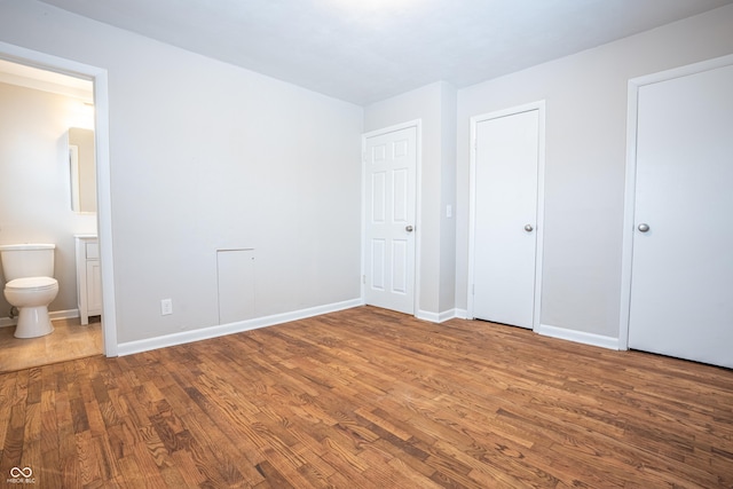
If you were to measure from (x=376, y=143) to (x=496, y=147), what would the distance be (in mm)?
1379

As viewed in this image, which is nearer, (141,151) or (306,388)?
(306,388)

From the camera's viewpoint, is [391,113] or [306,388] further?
[391,113]

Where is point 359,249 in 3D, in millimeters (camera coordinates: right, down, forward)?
(-92, 57, 4254)

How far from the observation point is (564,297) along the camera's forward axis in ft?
9.76

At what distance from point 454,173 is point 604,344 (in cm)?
204

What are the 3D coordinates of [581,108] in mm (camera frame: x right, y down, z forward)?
(1787, -1134, 2852)

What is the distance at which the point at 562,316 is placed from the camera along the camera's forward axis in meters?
2.99

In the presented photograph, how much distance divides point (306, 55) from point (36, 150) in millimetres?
2885

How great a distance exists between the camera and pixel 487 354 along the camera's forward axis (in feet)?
8.53

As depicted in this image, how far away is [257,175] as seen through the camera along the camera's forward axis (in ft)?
10.7

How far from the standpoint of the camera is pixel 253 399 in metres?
1.92

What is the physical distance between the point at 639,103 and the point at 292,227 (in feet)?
10.3

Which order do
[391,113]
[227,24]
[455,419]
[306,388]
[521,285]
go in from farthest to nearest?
[391,113]
[521,285]
[227,24]
[306,388]
[455,419]

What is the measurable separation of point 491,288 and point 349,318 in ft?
4.89

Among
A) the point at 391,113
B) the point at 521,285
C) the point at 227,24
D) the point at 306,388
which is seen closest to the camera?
the point at 306,388

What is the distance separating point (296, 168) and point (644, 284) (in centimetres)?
319

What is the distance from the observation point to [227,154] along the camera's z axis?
3053mm

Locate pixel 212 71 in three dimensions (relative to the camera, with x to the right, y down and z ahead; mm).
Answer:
(-1321, -1483, 2939)

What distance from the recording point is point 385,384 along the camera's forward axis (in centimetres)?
210

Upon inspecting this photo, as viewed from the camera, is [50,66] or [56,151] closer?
[50,66]

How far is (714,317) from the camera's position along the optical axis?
234cm

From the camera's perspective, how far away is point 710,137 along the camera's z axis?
2322 mm
